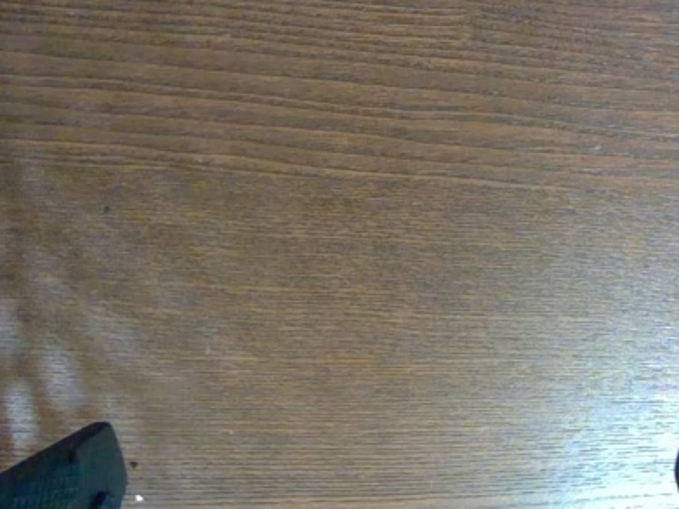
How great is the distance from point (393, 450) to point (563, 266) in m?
0.105

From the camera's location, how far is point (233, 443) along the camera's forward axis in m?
0.242

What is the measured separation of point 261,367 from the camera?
0.234 meters

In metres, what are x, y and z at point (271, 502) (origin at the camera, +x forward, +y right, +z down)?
(0.247, -0.028, 0.107)

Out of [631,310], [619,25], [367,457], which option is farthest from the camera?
[367,457]

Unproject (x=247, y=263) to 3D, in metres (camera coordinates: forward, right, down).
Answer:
(0.224, -0.035, 0.003)

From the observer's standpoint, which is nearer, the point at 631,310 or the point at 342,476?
the point at 631,310

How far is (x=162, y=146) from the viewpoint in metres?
0.217

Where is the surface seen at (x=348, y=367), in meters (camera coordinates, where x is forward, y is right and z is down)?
(0.231, 0.004, 0.046)

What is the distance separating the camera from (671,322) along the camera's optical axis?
0.219 meters

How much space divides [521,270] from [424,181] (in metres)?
0.053

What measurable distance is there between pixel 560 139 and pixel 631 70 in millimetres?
37

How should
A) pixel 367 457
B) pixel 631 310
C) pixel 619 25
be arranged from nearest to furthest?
pixel 619 25, pixel 631 310, pixel 367 457

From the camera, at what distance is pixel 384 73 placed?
0.675ft

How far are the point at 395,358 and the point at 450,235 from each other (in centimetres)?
5.5

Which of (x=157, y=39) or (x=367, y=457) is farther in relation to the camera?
(x=367, y=457)

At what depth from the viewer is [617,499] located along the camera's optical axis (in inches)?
9.35

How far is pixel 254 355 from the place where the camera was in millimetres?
233

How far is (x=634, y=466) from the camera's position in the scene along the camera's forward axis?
234 mm

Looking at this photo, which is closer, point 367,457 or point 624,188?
point 624,188

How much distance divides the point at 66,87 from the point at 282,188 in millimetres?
84

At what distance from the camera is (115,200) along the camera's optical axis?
0.222m

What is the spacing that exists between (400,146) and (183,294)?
0.102m
